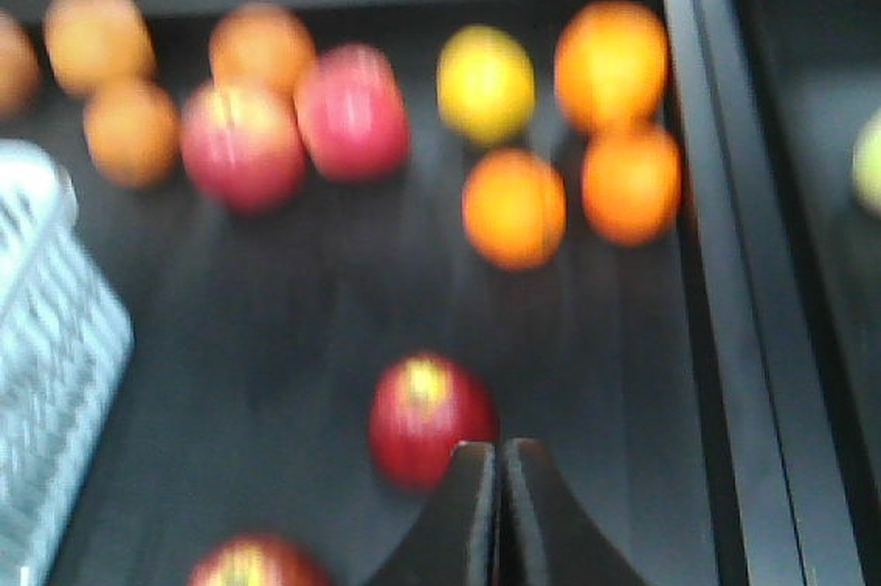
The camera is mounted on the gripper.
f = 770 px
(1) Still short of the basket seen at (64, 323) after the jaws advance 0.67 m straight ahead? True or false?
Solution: false
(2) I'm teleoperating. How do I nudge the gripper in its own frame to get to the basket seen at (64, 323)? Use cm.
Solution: 25.4 cm left, 10.2 cm down, 32.4 cm forward
